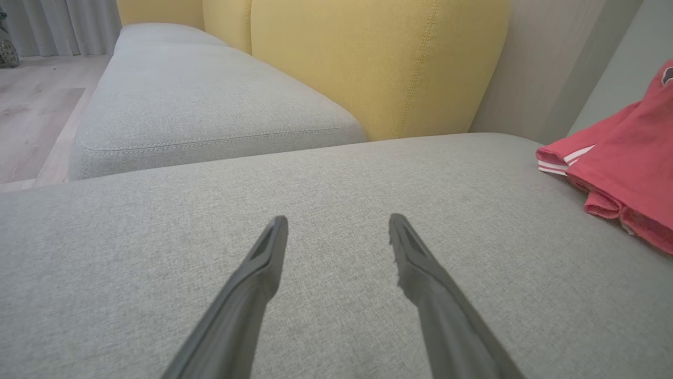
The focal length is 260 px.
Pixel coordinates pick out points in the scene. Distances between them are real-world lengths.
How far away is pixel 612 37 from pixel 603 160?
0.56 metres

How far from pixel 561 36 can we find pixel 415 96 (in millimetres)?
353

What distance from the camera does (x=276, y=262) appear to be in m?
0.09

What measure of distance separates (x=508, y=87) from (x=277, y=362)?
800mm

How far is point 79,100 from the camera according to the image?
4.582 feet

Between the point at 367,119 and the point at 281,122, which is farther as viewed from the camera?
the point at 367,119

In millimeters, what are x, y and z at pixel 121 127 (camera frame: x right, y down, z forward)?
(-338, -116, 392)

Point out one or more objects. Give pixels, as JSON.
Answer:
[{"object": "garment", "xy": [626, 158]}]

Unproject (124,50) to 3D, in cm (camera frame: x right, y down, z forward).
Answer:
(-80.0, -56.8, 92.6)

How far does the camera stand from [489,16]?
52.3 cm

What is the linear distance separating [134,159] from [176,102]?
153 mm

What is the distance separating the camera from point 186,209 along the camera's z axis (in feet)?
0.68

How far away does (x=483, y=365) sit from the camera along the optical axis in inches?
2.01

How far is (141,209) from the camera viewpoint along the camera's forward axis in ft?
0.67

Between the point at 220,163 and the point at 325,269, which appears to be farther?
the point at 220,163

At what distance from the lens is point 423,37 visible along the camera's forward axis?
0.50m

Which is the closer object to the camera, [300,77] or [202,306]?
[202,306]

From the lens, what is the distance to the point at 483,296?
168 millimetres
